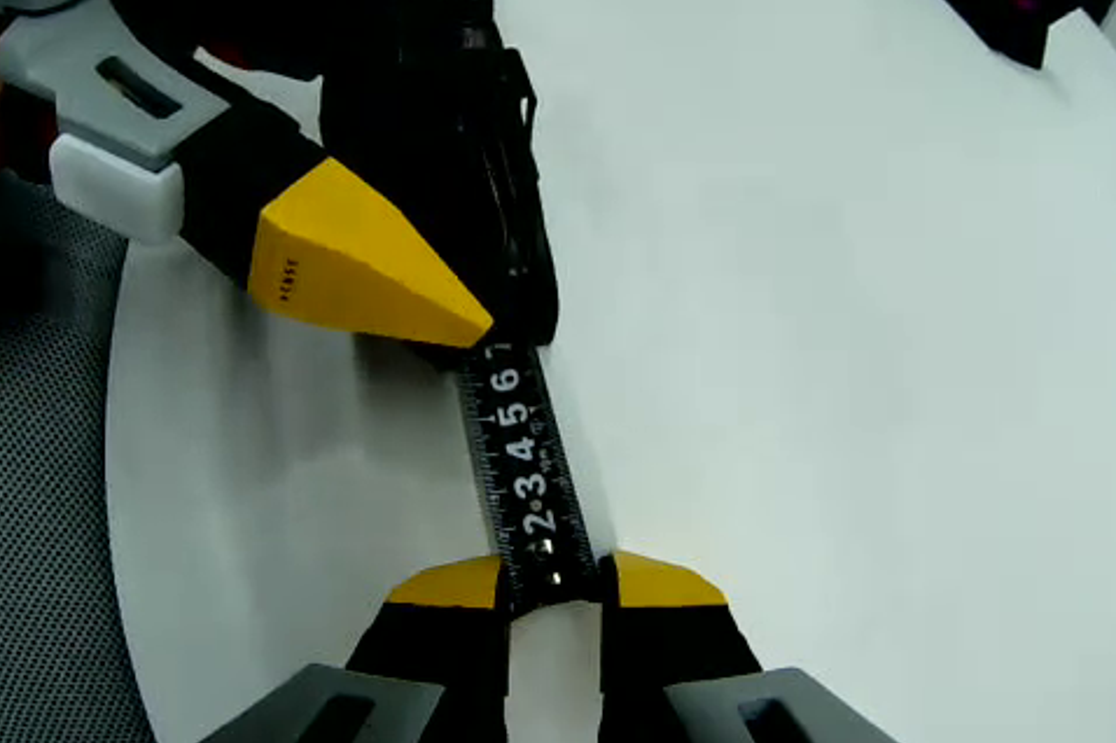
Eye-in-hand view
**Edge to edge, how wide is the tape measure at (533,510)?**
approx. 22 mm

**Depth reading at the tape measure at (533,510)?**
approx. 110 mm

